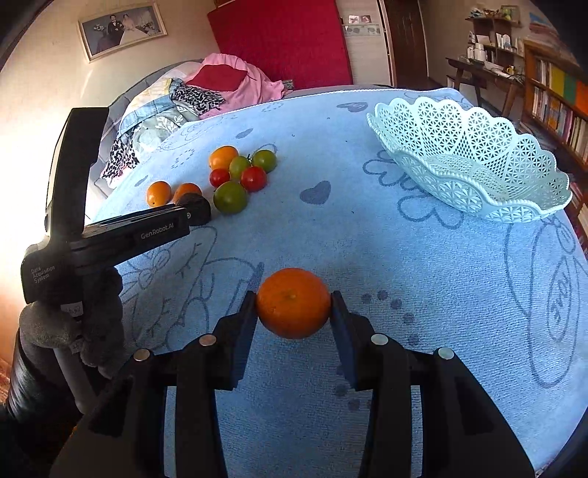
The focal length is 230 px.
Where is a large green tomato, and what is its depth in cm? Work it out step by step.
Pixel: (229, 198)
Endpoints: (217, 208), (243, 188)
Apparent span = sqrt((243 - 217)^2 + (208 - 188)^2) = 33 px
Actual span: about 3.4 cm
Depth = focal length * actual span / apparent span = 230 * 3.4 / 33 = 23.7 cm
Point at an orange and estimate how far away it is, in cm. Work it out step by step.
Pixel: (293, 302)
Endpoints: (255, 303), (330, 303)
Apparent span = 330 - 255 = 75 px
Actual span: about 3.7 cm
Depth = focal length * actual span / apparent span = 230 * 3.7 / 75 = 11.3 cm
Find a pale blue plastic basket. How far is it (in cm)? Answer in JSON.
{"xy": [470, 158], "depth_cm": 19.8}
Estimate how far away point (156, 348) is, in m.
0.15
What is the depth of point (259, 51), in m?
2.27
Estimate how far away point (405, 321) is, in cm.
12.2
